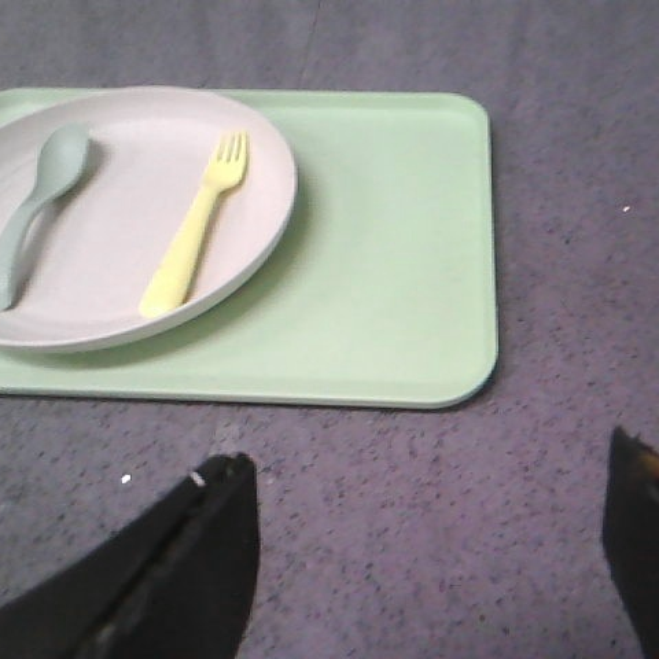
Question: If the image were rotated by four quarter turns, would the fork at 168,287 sit on the right or left? Answer in JSON.
Answer: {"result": "left"}

Question: Turning the picture a quarter turn clockwise, is the grey-green spoon at 62,164 then above or below the fork at 168,287? Answer in JSON.
Answer: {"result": "above"}

Question: To lose sight of the grey-green spoon at 62,164 as quickly as possible by panning, which way should the camera go, left or right? Answer in JSON.
Answer: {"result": "right"}

